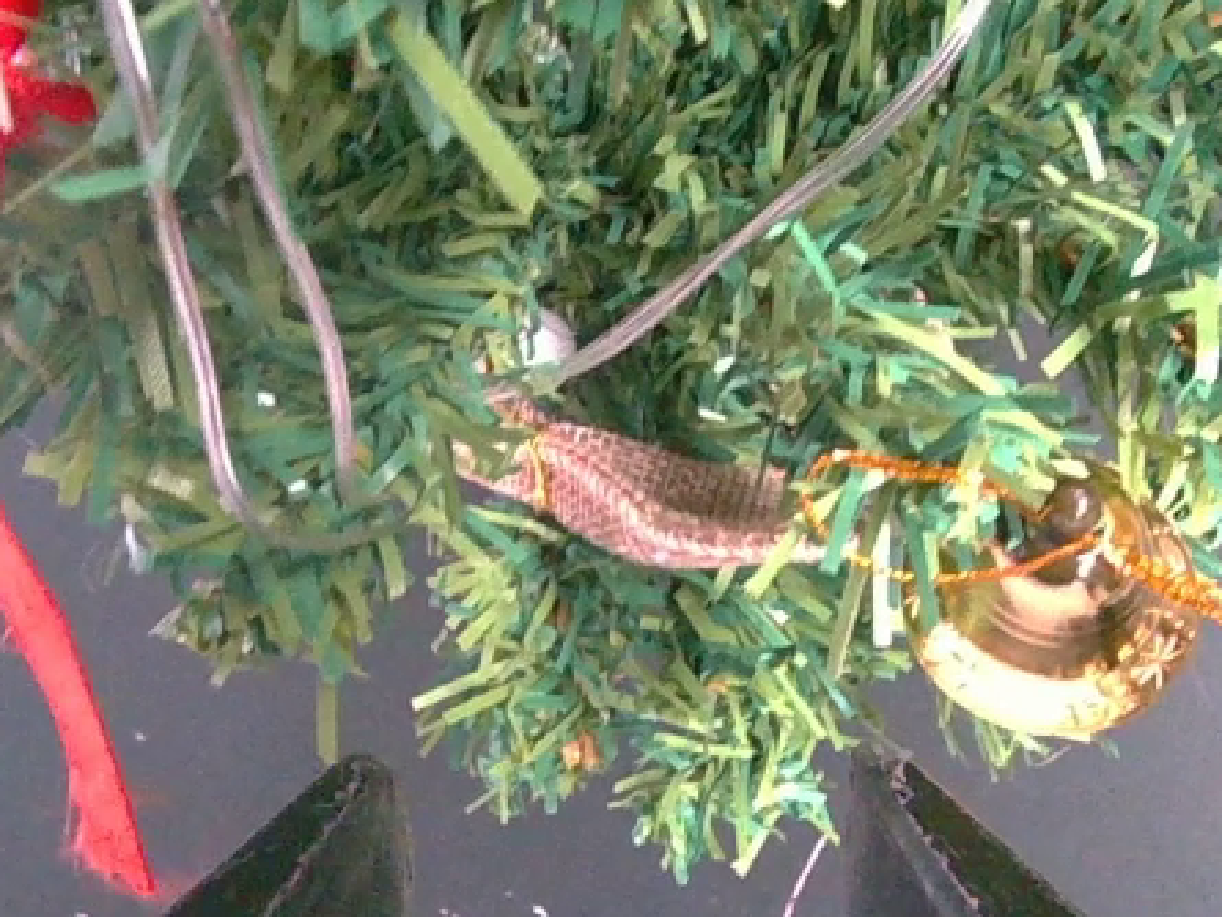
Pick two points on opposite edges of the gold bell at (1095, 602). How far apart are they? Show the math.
True size ≈ 3.3 cm
Edges: (975, 714), (1173, 531)
Size in the image = √((1173 - 975)² + (714 - 531)²) = 270 px
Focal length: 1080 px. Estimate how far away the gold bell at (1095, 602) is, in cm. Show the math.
Distance = focal length · true size / size in the image = 1080 · 3.3 / 270 = 13.2 cm
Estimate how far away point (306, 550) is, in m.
0.104
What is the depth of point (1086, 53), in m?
0.139
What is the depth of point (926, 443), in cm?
10.1
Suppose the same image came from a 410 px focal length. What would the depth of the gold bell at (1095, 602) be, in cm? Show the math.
Distance = focal length · true size / size in the image = 410 · 3.3 / 270 = 5.0 cm
